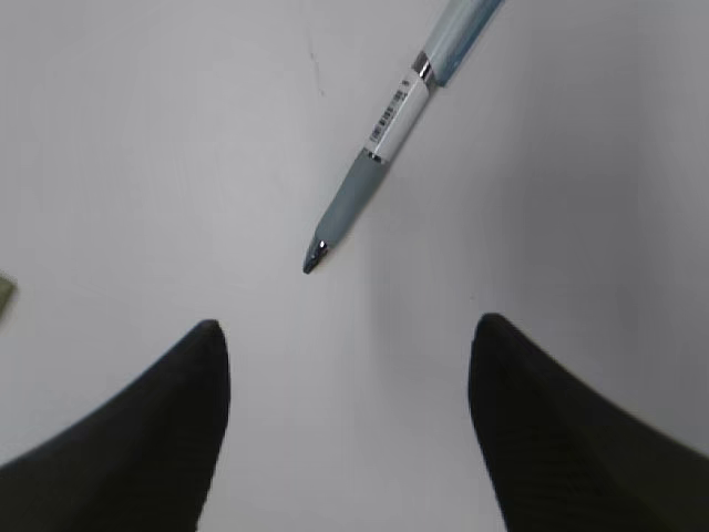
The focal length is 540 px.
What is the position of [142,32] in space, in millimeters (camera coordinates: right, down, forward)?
(-79, -79, 203)

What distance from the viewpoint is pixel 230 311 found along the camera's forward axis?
0.23 metres

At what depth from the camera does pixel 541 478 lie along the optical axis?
8.4cm

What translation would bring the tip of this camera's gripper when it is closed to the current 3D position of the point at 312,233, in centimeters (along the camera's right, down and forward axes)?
(-1.6, -3.0, 9.5)

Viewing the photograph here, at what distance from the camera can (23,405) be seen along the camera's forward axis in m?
0.24

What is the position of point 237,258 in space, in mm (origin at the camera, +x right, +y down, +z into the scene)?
(-48, 5, 220)

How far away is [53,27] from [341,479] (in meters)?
0.22

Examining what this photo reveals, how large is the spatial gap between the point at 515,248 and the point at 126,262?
15.6 centimetres

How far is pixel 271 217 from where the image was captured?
216 millimetres

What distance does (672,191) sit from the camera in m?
0.21

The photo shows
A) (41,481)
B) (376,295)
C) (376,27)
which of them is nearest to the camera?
(41,481)

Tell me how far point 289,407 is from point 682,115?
19.2 cm

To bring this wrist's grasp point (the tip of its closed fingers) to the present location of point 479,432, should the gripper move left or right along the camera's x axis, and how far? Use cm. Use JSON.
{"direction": "right", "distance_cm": 2.7}

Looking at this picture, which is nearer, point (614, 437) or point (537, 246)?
point (614, 437)

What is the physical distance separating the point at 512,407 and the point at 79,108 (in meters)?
0.19

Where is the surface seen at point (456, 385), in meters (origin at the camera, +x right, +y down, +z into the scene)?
(0.042, 0.059, 0.229)

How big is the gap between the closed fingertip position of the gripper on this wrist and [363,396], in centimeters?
11.7

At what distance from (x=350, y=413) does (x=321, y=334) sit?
0.04 metres

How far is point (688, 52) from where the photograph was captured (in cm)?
19.7

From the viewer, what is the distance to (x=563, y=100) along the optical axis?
0.20 m

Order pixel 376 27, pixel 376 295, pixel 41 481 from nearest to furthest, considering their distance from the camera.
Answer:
1. pixel 41 481
2. pixel 376 27
3. pixel 376 295

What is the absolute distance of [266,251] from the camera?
0.718 feet

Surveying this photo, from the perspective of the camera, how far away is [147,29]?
20.3 cm

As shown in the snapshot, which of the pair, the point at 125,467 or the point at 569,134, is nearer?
the point at 125,467

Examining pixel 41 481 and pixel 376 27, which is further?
pixel 376 27

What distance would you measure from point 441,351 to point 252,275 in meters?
0.08

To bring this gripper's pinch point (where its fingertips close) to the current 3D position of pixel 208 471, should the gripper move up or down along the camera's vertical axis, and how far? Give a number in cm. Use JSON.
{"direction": "down", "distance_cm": 1.8}
